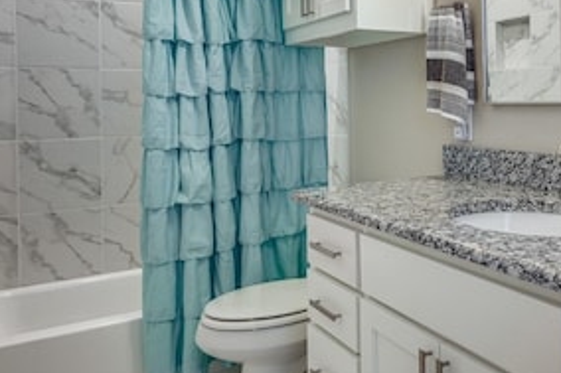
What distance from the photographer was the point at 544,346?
0.85 meters

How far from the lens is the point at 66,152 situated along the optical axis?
9.22 feet

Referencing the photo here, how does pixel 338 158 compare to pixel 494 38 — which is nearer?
pixel 494 38

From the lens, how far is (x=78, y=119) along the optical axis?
2.82 metres

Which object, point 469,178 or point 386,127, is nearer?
point 469,178

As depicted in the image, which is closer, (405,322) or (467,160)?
(405,322)

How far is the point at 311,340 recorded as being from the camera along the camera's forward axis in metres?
1.69

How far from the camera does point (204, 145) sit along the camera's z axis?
7.48ft

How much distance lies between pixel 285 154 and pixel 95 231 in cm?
98

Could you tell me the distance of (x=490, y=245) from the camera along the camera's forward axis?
3.20 feet

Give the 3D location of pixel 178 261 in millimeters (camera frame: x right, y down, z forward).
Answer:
(-346, 263, 2356)

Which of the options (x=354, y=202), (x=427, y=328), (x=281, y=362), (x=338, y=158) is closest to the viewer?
(x=427, y=328)

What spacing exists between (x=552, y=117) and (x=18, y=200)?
7.24ft

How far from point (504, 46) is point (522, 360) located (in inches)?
38.4

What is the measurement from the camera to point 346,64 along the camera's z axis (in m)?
2.51

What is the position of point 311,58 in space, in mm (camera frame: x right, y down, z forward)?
(132, -529, 2416)

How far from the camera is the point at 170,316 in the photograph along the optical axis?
235cm

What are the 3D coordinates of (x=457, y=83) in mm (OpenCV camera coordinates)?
(517, -299, 1649)

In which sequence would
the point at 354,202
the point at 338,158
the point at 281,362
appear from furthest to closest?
the point at 338,158
the point at 281,362
the point at 354,202

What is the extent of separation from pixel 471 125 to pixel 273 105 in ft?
2.98

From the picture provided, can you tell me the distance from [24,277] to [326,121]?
140cm

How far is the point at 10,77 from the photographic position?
271 cm

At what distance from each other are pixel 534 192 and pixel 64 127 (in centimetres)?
207
